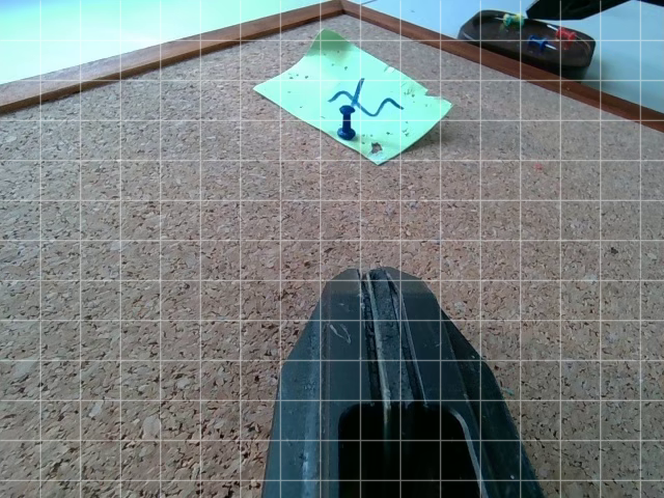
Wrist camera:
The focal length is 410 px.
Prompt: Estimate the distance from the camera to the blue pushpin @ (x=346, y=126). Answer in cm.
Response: 17 cm.

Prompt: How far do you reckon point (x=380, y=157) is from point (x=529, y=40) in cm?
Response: 18 cm.

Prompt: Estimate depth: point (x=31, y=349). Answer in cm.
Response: 9 cm.

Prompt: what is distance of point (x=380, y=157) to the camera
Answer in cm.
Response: 16 cm.

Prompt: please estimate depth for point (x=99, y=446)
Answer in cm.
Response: 8 cm.

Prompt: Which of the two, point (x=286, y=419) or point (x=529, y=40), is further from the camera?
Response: Point (x=529, y=40).

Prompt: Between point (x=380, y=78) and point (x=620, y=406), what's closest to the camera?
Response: Point (x=620, y=406).

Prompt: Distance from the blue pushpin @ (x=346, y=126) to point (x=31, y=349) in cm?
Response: 13 cm.

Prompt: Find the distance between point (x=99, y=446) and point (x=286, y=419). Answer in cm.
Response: 5 cm.

